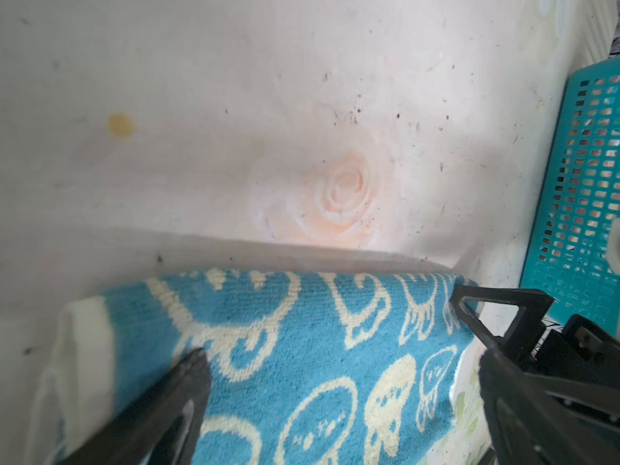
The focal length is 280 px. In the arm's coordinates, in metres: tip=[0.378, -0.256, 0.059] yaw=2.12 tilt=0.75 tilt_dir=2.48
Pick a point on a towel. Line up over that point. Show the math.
Towel: pixel (332, 353)
Spot straight below the gripper: (301, 332)
Error right in the image ≈ 0.017 m
Error up in the image ≈ -0.020 m
Image right, in the arm's axes = (cos(yaw), sin(yaw)) = (cos(2.12), sin(2.12)) = (-0.522, 0.853)
Image up, in the arm's axes = (-sin(yaw), cos(yaw)) = (-0.853, -0.522)
Move = error right × image right + error up × image up = 0.017 × (-0.522, 0.853) + (-0.020) × (-0.853, -0.522) = (0.008, 0.025) m
Goal = tip + move = (0.378, -0.256) + (0.008, 0.025) = (0.386, -0.231) m
Length of the move = √(0.008² + 0.025²) = 0.026 m
Lined up already (within 0.02 m)? 0.026 ≥ 0.02, so no
